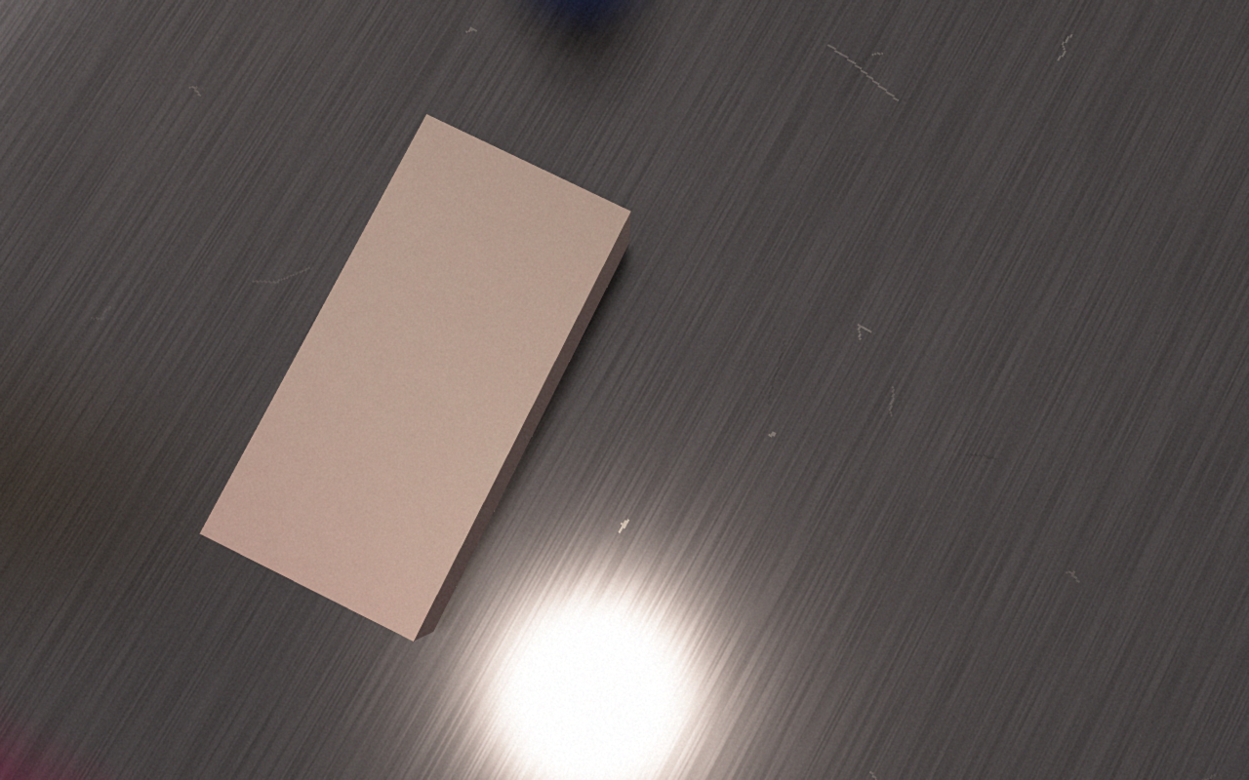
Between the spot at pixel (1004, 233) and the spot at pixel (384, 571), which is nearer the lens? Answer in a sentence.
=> The spot at pixel (384, 571) is nearer.
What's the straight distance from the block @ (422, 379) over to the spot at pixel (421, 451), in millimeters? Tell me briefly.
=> Estimated: 15 millimetres.
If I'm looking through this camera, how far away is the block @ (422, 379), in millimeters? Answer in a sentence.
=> I'd estimate 234 millimetres.
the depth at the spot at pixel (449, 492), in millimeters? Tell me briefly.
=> Roughly 231 millimetres.
